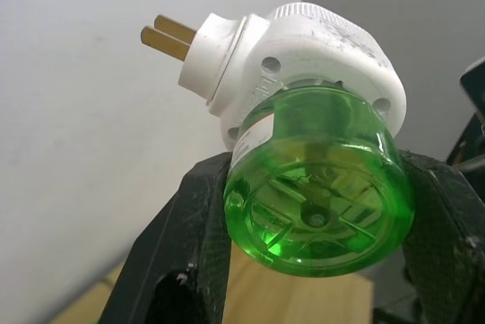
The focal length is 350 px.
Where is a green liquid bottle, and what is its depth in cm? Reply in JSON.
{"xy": [320, 205], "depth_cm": 8.1}
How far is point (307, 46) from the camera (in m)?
0.096
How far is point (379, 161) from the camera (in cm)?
7.4
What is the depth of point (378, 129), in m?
0.085
